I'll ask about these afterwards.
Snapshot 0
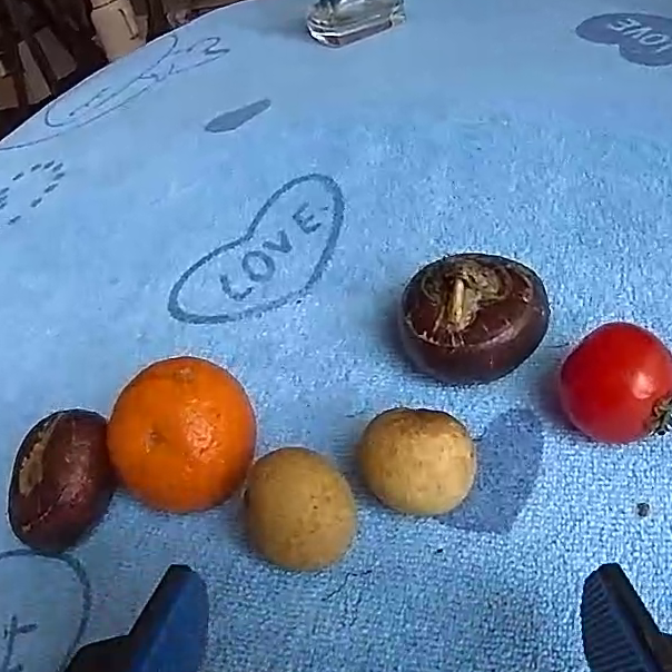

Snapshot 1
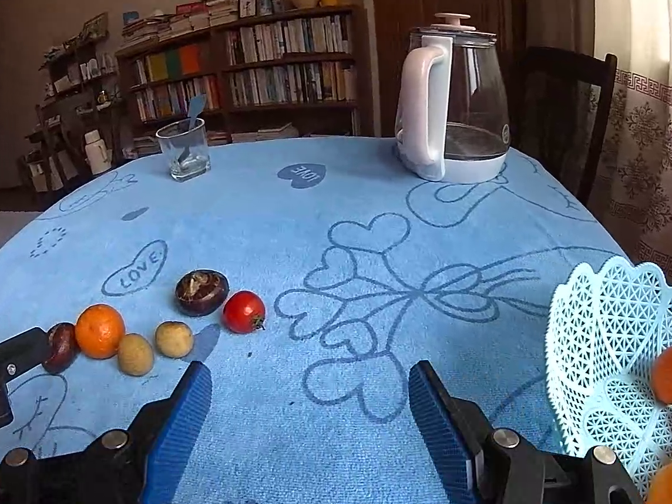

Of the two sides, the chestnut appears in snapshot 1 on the left.
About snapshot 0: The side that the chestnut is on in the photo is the right.
